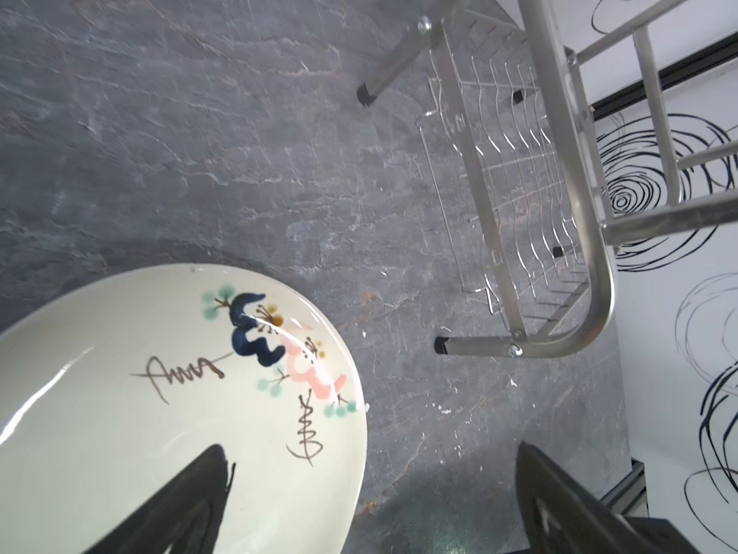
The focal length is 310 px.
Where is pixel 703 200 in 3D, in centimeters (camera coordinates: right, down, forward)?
(15.5, -3.3, 14.1)

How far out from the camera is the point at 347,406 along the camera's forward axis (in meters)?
0.220

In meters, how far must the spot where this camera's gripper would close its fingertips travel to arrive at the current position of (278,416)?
0.126

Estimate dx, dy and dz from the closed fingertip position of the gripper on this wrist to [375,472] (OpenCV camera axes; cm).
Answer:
(0.4, 9.1, 14.8)

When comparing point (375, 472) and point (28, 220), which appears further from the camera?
point (375, 472)

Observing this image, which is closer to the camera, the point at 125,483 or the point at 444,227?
the point at 125,483

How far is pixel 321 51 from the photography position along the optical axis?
0.851 feet

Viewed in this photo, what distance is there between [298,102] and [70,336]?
19.6 cm

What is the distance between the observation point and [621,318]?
2.172ft

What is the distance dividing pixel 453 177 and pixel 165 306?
0.297 metres

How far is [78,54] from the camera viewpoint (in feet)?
0.540

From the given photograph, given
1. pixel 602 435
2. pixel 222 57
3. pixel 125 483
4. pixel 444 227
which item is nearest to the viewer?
pixel 125 483

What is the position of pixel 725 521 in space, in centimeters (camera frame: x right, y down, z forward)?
(61.6, 39.3, 51.8)

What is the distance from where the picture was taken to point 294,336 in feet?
0.672

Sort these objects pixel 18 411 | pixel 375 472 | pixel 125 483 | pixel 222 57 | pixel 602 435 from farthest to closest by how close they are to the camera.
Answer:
1. pixel 602 435
2. pixel 375 472
3. pixel 222 57
4. pixel 125 483
5. pixel 18 411

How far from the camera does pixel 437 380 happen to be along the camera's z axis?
0.293 m

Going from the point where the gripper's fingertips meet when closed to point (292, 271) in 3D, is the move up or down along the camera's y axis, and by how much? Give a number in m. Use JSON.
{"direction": "up", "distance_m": 0.056}

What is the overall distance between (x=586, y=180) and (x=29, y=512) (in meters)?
0.304

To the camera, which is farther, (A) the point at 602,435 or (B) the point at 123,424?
(A) the point at 602,435

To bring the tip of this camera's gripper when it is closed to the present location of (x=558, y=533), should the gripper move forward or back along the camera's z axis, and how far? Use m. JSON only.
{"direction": "back", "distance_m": 0.020}

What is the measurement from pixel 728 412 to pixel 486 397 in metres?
0.543

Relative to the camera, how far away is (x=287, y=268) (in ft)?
0.720

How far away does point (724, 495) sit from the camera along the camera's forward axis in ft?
1.712

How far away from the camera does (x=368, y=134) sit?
279 millimetres

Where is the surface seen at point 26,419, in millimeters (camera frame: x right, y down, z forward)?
(-149, 58, 136)

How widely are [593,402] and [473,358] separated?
0.340 metres

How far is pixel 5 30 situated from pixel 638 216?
319mm
